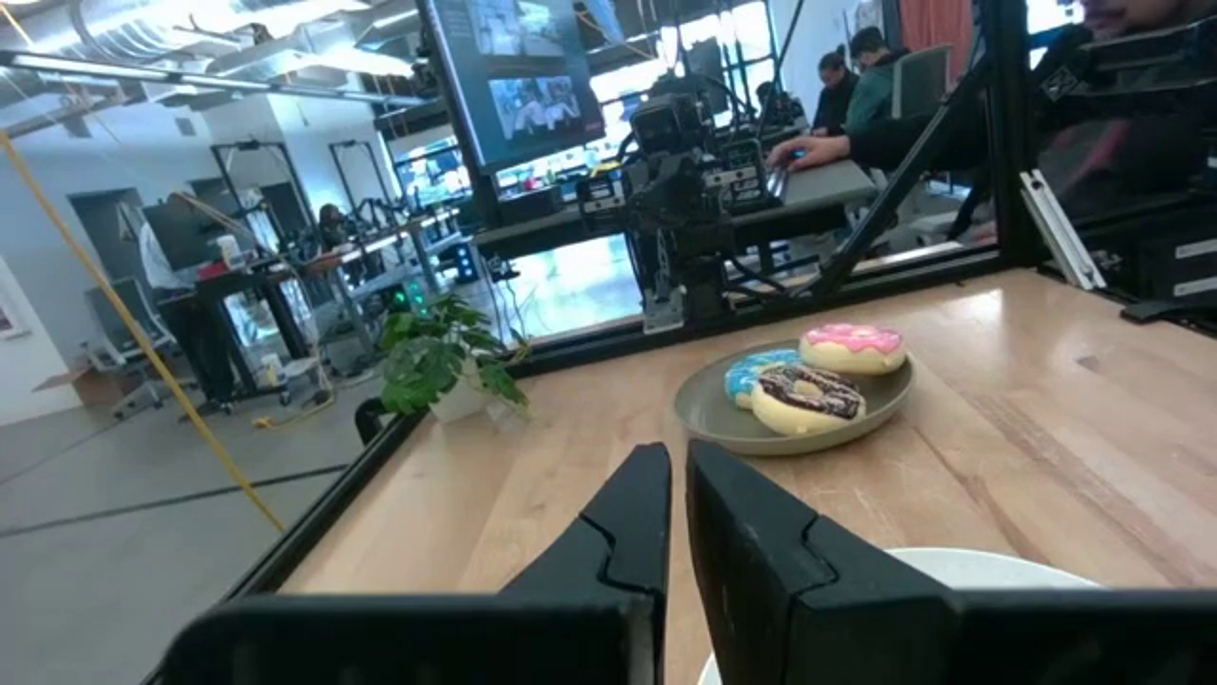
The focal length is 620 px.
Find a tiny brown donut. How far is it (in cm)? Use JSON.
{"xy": [805, 400], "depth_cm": 44.0}
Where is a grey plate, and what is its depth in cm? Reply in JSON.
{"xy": [763, 440], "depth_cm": 43.4}
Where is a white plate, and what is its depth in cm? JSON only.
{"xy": [965, 569], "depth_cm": 28.8}
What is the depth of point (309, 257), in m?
4.25
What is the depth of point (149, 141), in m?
4.39
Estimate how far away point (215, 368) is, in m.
3.93
